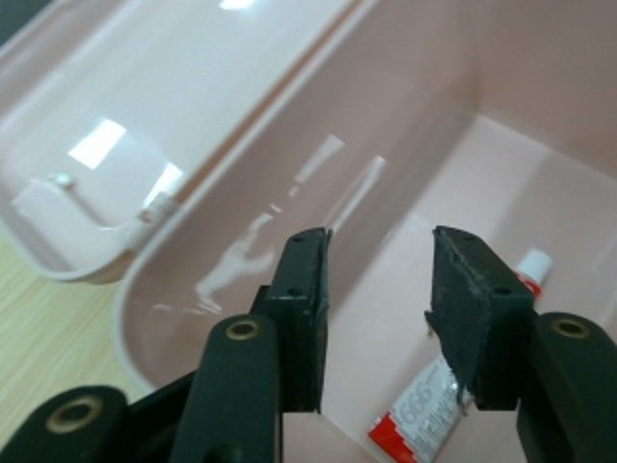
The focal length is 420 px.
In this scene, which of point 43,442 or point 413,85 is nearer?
point 43,442

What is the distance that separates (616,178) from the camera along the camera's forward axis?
23.1 centimetres

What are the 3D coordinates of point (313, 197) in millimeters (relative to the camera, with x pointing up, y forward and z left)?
(16, 203, -3)

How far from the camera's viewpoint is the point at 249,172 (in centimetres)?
15.4

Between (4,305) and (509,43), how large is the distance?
1.144 ft

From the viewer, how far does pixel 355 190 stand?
240mm

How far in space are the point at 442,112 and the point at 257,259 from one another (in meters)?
0.162

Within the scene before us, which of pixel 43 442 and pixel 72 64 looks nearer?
pixel 43 442

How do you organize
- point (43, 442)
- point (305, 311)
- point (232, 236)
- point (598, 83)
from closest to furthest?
point (43, 442), point (305, 311), point (232, 236), point (598, 83)

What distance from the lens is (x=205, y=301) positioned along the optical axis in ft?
0.562

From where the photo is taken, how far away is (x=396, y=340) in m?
0.228

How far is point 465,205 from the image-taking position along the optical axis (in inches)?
9.71

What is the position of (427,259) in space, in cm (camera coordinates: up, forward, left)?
(-1.6, 24.0, -7.0)

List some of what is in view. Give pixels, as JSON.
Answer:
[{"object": "glue tube", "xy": [450, 381]}]

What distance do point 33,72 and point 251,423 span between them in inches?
10.33

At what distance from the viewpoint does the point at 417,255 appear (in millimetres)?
242

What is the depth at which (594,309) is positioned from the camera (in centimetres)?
21.0

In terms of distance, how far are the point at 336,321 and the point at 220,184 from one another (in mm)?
124
